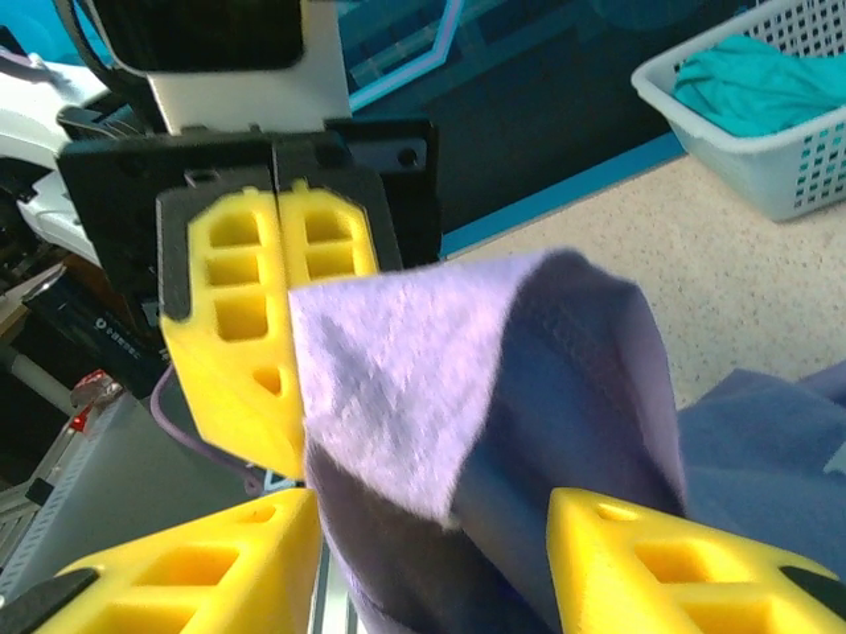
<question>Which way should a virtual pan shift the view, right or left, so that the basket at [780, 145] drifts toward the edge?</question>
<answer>left</answer>
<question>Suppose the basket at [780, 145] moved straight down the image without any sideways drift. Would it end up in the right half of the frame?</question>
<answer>yes</answer>
